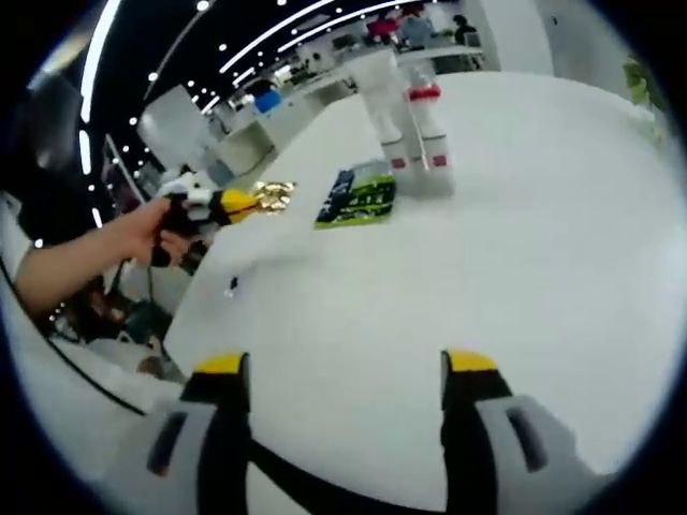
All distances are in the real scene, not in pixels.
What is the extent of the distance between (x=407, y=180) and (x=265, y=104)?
2969mm

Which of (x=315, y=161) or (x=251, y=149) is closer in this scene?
(x=315, y=161)

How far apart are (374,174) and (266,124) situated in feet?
9.146

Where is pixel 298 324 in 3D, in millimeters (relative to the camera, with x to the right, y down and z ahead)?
(-50, 77, 234)

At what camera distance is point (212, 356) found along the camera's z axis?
0.258 meters

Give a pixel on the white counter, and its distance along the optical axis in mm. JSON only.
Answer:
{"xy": [515, 236], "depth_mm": 181}

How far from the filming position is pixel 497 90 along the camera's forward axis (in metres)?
0.404

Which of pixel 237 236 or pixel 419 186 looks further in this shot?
pixel 237 236

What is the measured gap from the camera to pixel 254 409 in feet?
0.610

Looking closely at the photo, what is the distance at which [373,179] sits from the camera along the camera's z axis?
0.334 meters

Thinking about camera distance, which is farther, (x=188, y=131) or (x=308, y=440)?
(x=188, y=131)

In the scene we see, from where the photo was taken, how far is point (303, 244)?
1.035 feet

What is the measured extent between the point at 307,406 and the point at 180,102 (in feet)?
16.407

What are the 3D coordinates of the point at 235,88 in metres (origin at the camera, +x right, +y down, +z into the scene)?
(-2.488, -3.787, 3.620)

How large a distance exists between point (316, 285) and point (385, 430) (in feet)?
0.567

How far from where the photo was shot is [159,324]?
1.079m

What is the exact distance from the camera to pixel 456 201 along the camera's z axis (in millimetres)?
243

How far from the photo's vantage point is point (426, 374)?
151mm
